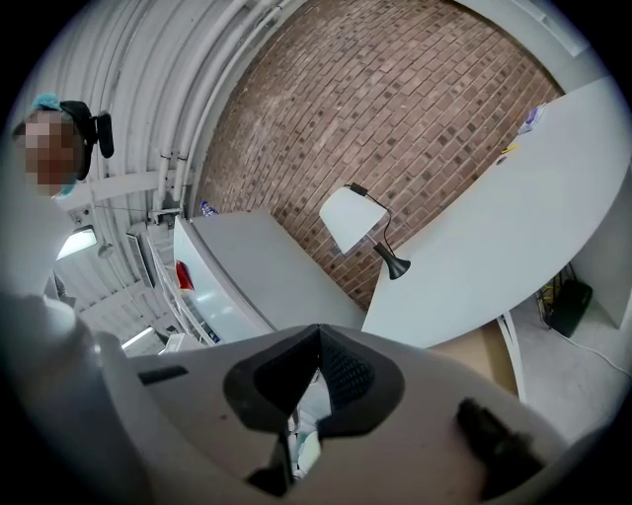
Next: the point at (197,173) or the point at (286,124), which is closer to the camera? point at (286,124)
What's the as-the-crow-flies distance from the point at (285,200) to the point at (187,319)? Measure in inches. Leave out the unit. 52.8
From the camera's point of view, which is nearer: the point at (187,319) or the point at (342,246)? point at (342,246)
